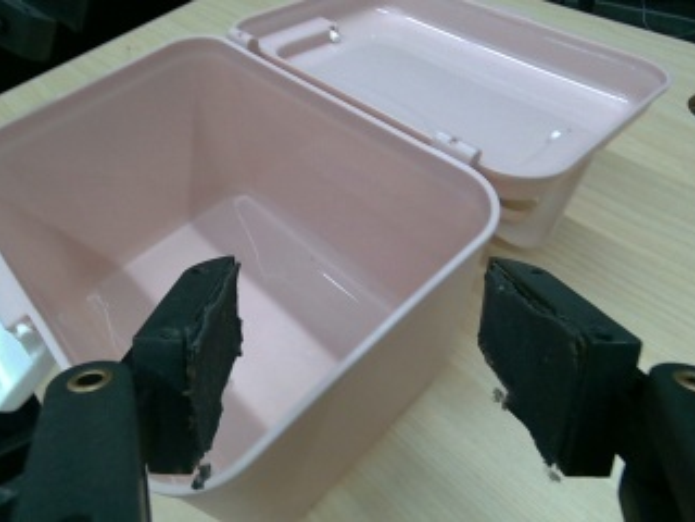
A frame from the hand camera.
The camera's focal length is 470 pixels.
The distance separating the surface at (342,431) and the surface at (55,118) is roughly 21.7 cm.
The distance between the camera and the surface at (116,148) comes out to 27.3 cm.
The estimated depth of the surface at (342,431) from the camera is 17.7 cm.
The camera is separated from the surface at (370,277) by 30.3 cm.
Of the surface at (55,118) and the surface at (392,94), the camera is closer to the surface at (55,118).
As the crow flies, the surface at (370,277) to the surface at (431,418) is 9.3 cm.
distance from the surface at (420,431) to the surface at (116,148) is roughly 23.7 cm
